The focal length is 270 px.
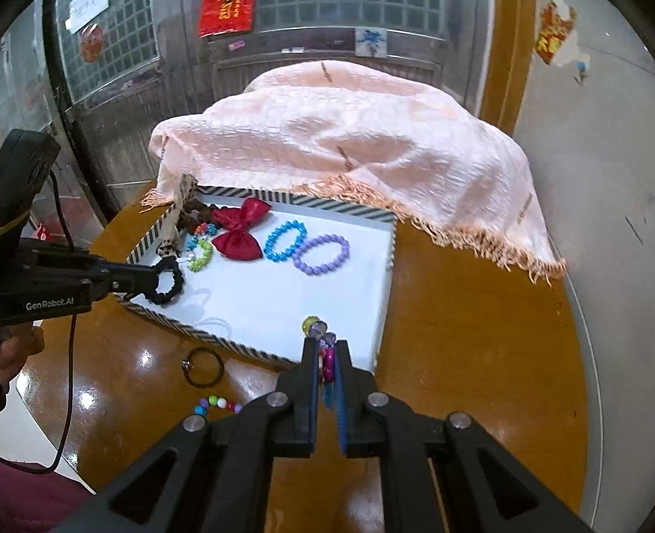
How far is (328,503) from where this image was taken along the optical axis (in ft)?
0.52

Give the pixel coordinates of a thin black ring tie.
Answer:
[204, 365]

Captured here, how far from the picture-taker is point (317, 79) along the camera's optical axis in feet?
1.69

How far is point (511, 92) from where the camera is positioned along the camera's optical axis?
0.44 m

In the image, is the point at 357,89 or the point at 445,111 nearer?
the point at 445,111

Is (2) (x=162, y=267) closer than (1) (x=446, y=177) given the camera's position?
Yes

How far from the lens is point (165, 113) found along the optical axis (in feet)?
2.28

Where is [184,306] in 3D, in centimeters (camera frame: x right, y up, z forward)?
(-17.1, -4.7, 28.3)

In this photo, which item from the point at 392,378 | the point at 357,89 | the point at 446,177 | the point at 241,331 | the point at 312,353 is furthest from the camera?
the point at 357,89

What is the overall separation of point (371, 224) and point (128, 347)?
35.8 cm

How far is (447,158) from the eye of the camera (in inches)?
12.63

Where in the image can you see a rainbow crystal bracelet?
(326, 354)

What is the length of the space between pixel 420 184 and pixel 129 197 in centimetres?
132.7

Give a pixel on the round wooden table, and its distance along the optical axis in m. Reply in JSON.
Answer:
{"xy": [484, 351], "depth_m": 0.251}

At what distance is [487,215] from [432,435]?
0.38 metres

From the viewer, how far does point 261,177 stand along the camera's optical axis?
460mm

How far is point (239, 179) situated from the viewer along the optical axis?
463mm

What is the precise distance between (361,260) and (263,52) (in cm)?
63.7

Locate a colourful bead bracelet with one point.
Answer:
(217, 404)

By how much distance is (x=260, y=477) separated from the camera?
46 mm

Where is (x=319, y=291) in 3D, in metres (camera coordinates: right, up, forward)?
(-0.010, -0.028, 0.302)
